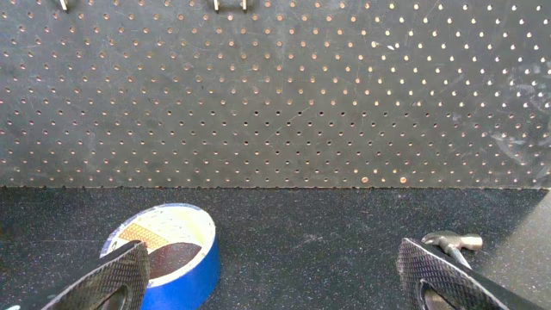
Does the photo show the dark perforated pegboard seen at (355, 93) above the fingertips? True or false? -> True
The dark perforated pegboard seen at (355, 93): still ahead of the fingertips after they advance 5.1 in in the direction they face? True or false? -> True
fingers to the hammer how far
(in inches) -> 9.7 in
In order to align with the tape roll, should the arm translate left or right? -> Left
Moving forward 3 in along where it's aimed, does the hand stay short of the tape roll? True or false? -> True
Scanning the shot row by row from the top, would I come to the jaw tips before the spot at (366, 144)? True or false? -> False
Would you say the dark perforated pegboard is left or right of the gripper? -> Right
